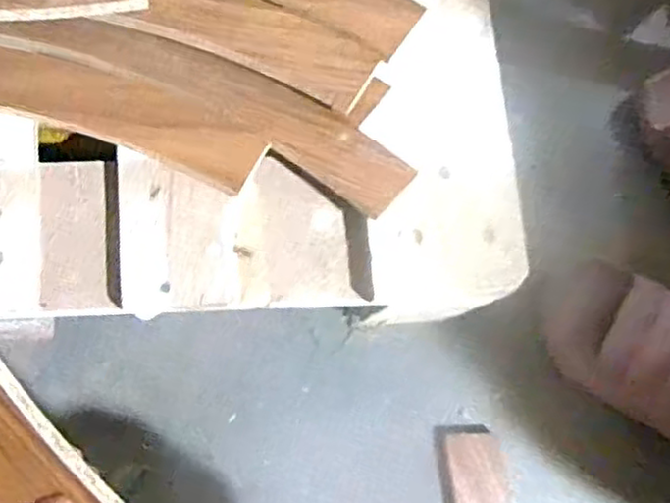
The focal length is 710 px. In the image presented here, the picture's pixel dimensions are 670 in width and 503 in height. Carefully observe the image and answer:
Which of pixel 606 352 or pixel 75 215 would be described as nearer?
pixel 75 215

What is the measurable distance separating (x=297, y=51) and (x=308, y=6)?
0.099ft

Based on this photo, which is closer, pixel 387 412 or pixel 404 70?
pixel 404 70

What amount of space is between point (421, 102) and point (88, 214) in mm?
253

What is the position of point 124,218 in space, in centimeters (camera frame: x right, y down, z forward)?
(-14.6, -2.3, 48.1)

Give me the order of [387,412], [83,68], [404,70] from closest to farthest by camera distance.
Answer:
[83,68] → [404,70] → [387,412]

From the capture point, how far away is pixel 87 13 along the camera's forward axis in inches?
18.83

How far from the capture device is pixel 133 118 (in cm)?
50.0

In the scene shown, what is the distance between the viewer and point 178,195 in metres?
0.494

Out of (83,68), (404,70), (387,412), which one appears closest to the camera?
(83,68)

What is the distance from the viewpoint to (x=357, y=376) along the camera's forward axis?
619 millimetres

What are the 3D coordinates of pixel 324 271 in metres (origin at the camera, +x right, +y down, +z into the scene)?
(-0.009, 0.015, 0.521)

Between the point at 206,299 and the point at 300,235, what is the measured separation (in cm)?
8.6

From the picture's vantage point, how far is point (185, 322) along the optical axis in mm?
589

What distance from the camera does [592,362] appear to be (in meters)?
0.634

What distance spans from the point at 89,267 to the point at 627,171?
1.662ft

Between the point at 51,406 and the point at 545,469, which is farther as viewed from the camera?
the point at 545,469

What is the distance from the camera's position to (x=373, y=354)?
625mm

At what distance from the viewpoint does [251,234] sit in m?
0.507

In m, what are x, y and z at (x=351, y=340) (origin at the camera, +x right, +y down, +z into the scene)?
(0.012, 0.077, 0.621)

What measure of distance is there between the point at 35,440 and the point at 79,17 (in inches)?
11.88

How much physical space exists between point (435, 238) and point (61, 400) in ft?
1.058

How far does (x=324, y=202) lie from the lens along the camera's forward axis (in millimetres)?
528
